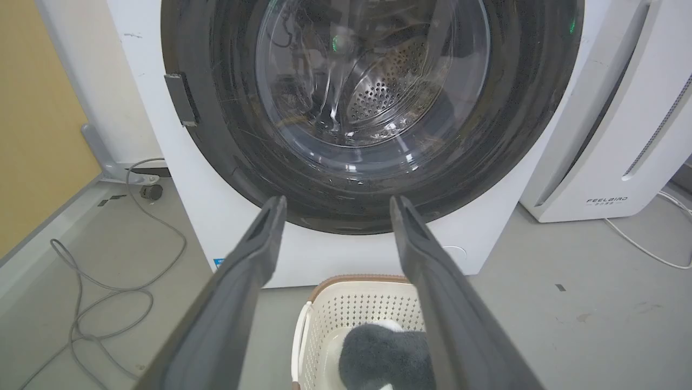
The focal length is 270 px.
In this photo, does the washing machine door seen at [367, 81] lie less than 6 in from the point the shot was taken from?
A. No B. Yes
A.
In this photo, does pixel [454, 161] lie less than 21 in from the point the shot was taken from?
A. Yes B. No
A.
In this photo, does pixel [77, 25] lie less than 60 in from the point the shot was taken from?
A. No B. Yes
B.
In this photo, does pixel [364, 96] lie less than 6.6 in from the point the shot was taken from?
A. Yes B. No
B.
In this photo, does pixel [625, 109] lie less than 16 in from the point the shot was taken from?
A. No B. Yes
A.
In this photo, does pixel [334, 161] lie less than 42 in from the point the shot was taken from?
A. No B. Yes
B.
